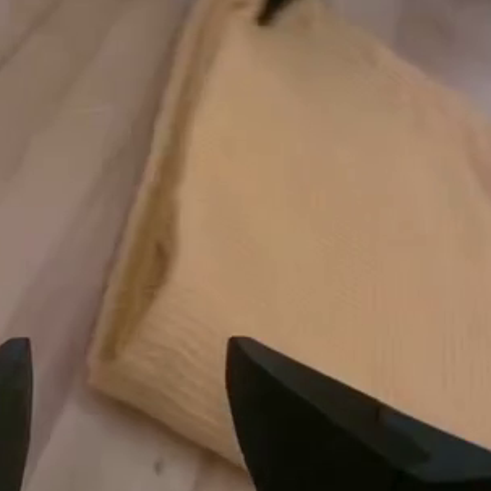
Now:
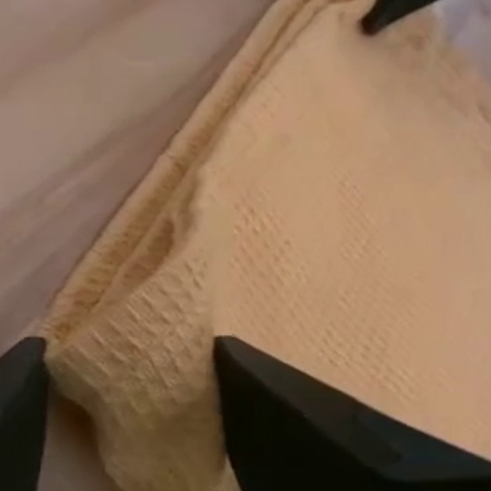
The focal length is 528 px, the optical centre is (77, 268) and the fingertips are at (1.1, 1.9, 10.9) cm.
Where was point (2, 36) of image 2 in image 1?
out of view
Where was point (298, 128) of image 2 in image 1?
[244, 124]
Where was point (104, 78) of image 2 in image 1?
[81, 130]
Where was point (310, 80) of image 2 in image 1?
[241, 80]
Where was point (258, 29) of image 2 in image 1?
[187, 49]
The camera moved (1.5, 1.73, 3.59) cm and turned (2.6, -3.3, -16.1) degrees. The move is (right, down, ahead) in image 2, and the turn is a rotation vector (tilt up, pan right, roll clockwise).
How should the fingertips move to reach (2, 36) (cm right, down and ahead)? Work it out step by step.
Match in image 1: out of view, so can't triangulate
Depth ≈ 13.8 cm
Right of the camera = (x − centre x) × depth / focal length = (2 − 77) × 13.8 / 528 = -2.0 cm
Down from the camera = (y − centre y) × depth / focal length = (36 − 268) × 13.8 / 528 = -6.1 cm
From the fingertips = (right, down, depth) − fingertips = (-2.0, -6.1, 13.8) − (1.1, 1.9, 10.9) = (-3.1, -8.0, 2.9) cm
Would the fingertips close on that exact spot? no
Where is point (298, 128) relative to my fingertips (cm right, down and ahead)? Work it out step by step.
Match in image 1: (244, 124)
Lens distortion: small
With the camera's turn undone = (244, 124) rotated by (-2.6, 3.3, 16.1) degrees = (307, 203)
Shift in y = 203 − 128 = 75 px
Pixels from centre = 203 − 268 = -65 px
Depth = (focal length × move down − pixels from centre × move ahead) / shift = (528 × 1.73 − (-65) × 3.59) / 75 = (913.44 − (-233.35)) / 75 = 1146.79 / 75 = 15.3 cm
Right of the camera = (x − centre x) × depth / focal length = (298 − 77) × 15.3 / 528 = 6.4 cm
Down from the camera = (y − centre y) × depth / focal length = (128 − 268) × 15.3 / 528 = -4.1 cm
From the fingertips = (right, down, depth) − fingertips = (6.4, -4.1, 15.3) − (1.1, 1.9, 10.9) = (5.3, -6.0, 4.4) cm
Would the fingertips close on that exact spot? no
